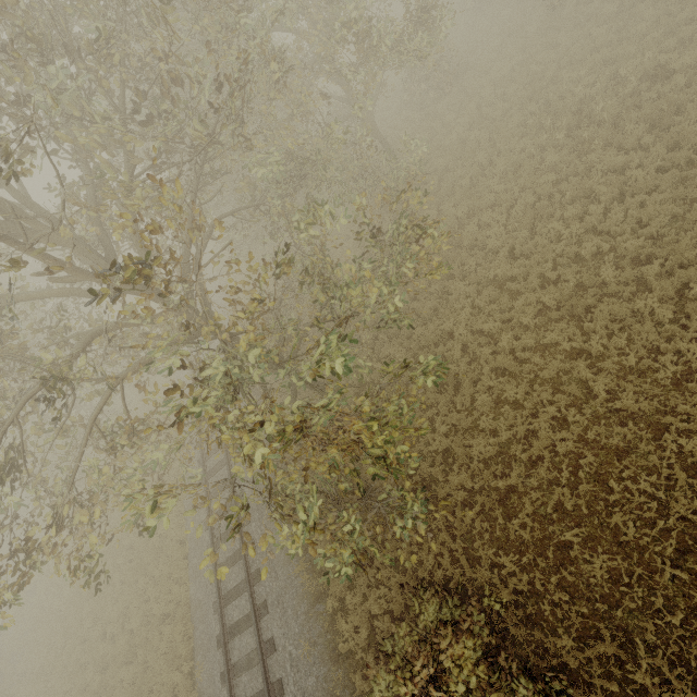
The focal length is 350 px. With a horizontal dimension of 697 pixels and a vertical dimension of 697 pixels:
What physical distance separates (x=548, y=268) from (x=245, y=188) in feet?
33.9

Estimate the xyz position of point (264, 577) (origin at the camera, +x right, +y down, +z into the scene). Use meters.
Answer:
(-1.20, 3.25, 4.95)

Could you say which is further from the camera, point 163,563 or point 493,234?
point 163,563

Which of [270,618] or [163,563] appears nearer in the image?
[270,618]

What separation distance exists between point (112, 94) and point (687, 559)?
16.9 metres

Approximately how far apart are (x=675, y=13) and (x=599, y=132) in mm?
6274

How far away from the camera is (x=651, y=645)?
7.21 m

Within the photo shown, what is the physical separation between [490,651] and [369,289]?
30.0ft

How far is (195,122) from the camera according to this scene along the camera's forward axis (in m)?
8.01

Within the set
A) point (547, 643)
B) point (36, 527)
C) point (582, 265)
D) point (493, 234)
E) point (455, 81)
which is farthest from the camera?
point (455, 81)

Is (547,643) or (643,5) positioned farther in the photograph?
(643,5)

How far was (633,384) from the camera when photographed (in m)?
9.23

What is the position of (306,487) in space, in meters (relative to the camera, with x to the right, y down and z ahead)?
(-1.24, 4.09, 10.27)

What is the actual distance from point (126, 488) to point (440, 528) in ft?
27.5

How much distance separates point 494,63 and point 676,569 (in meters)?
22.6

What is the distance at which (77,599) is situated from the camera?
1820 centimetres

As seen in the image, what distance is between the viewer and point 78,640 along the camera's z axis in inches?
666

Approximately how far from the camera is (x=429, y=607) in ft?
24.7

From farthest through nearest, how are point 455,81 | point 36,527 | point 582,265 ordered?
point 455,81, point 582,265, point 36,527

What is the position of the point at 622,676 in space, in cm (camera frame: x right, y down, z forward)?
(569, 683, 725)

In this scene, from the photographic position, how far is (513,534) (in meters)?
9.24

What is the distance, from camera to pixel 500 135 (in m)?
16.0

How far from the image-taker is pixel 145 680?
13375mm
